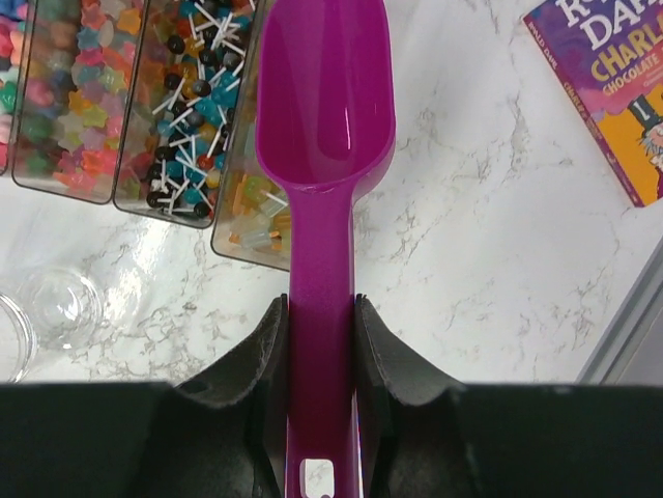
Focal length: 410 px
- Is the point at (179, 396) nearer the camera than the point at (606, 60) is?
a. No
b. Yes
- b. Yes
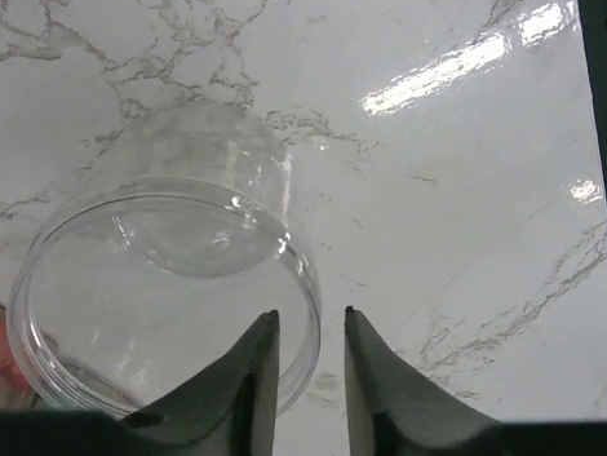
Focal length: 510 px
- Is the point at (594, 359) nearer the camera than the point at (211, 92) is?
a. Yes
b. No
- b. No
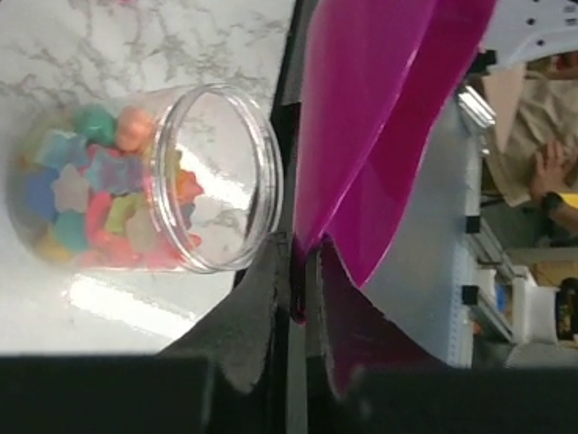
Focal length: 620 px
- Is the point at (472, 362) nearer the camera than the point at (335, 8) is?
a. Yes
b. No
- b. No
